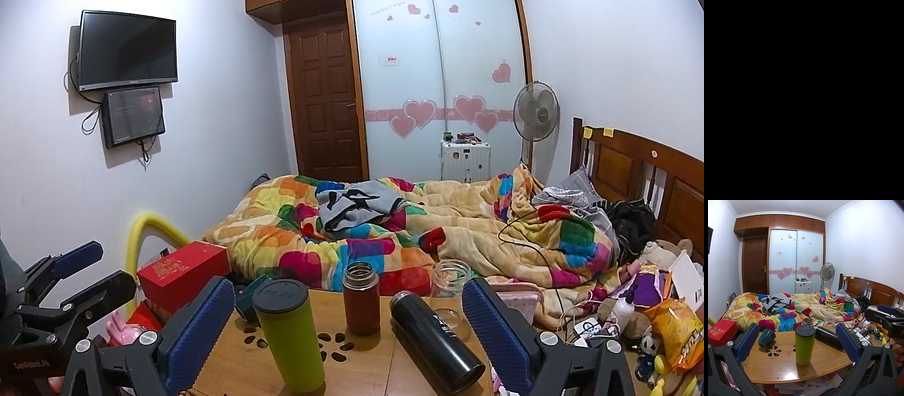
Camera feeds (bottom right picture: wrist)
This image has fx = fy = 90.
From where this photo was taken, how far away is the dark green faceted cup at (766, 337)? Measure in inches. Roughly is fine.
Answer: 15 in
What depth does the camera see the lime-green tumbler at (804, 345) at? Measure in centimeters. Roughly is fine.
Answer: 27 cm
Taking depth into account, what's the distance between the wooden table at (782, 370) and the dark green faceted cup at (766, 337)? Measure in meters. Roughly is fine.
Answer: 0.17 m
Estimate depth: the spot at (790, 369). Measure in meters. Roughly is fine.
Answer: 0.29 m
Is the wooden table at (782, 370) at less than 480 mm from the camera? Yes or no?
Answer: yes
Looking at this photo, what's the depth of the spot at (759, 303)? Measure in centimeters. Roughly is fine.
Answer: 112 cm
